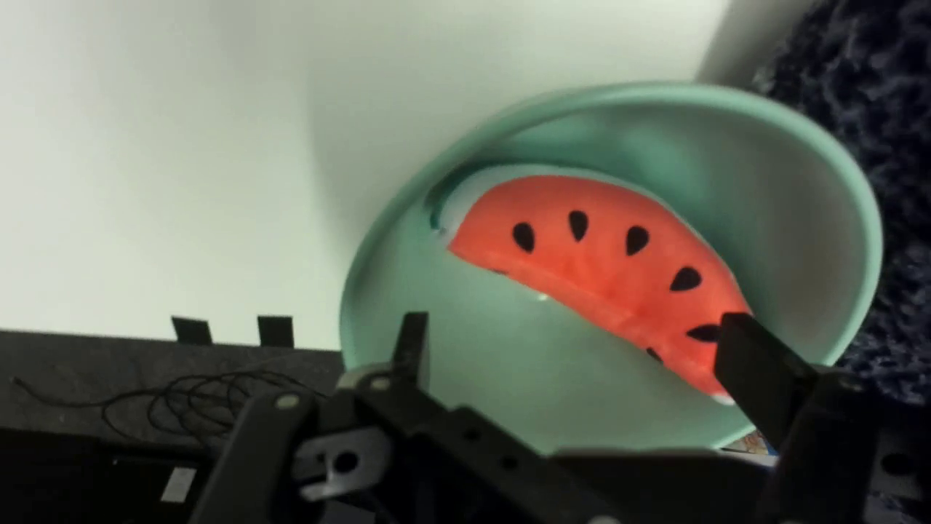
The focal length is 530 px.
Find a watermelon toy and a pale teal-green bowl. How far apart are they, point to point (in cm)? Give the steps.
Watermelon toy: at (548, 224), depth ≈ 18.9 cm
Pale teal-green bowl: at (754, 175), depth ≈ 17.8 cm
Gap in the image plane ≈ 6.9 cm
Depth gap = 18.9 - 17.8 = 1.1 cm
Straight-line distance = √(gap in the image plane² + depth gap²) = √(6.9² + 1.1²) = 7.0 cm
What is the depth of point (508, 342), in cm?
24.3
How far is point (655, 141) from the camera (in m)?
0.198
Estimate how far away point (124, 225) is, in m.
0.237
